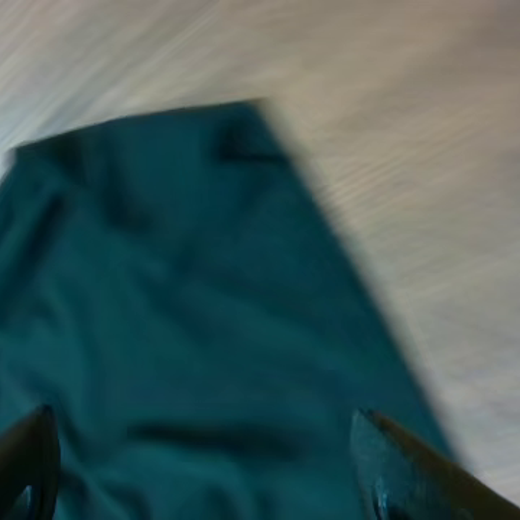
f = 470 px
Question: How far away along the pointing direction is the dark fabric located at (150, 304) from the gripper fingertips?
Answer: Around 165 mm to go.

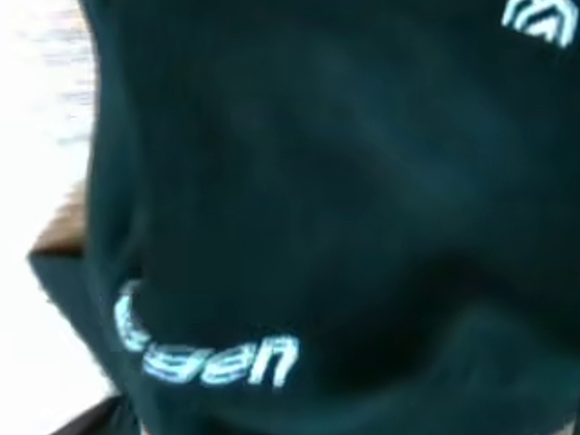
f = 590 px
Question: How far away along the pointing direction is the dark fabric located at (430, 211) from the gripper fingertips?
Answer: Around 79 mm to go.

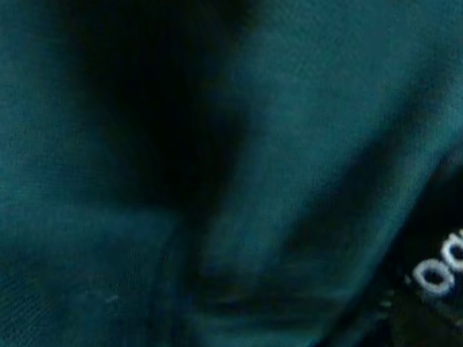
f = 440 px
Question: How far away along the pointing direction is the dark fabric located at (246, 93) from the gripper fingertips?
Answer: Around 7 mm to go.

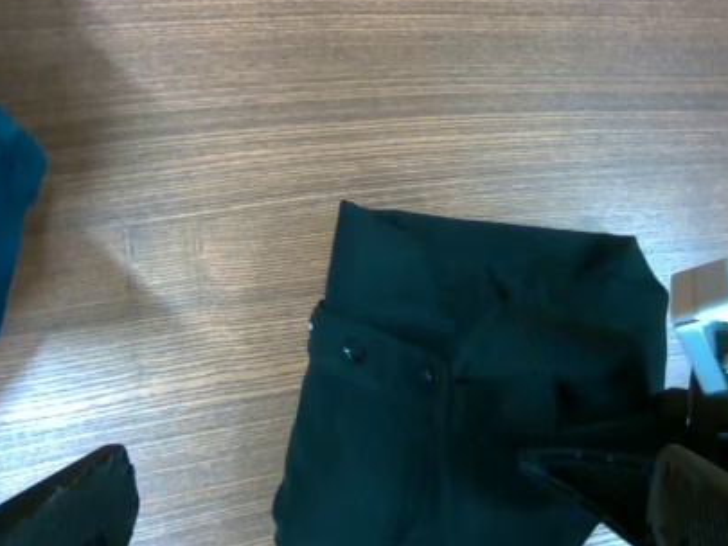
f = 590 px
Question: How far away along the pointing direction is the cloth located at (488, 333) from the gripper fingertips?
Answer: Around 174 mm to go.

